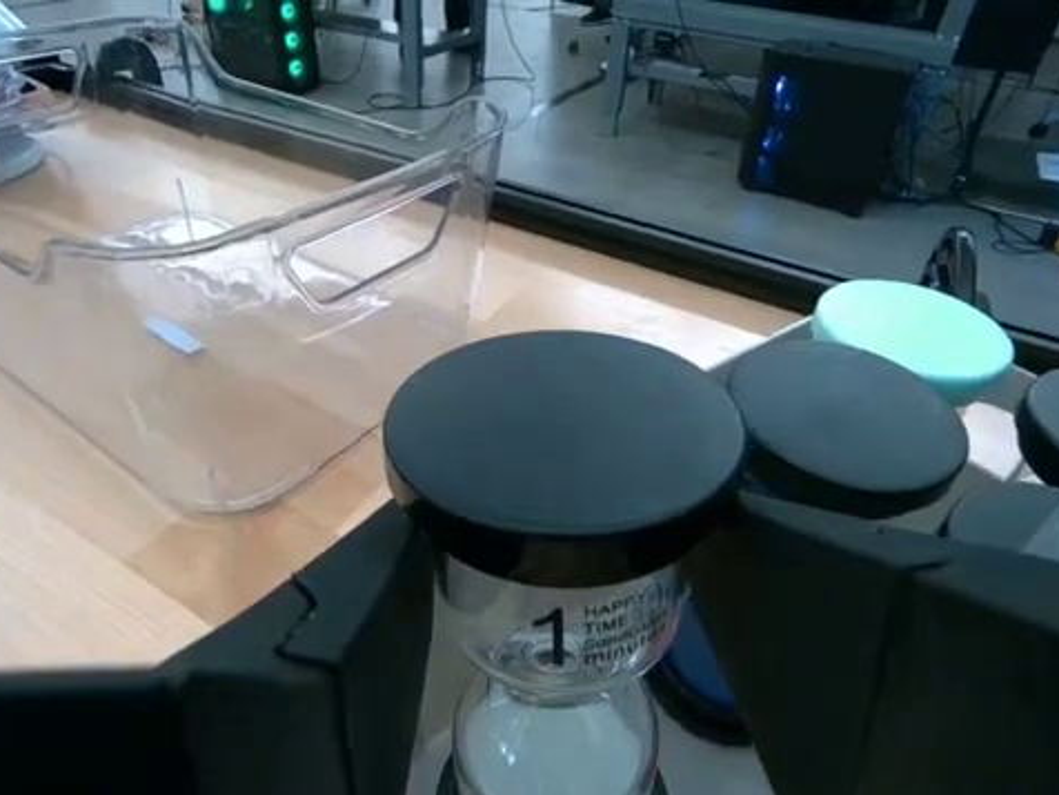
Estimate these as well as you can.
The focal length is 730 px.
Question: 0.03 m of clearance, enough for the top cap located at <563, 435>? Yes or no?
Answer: no

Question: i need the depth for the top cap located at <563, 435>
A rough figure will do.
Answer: 9 cm

